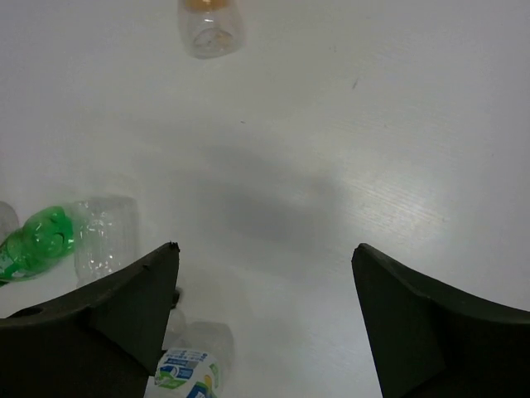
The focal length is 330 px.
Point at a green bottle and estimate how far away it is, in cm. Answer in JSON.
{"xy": [37, 245], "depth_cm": 37.3}
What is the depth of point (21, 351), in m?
0.05
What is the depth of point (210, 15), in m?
0.38
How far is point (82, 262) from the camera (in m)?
0.43
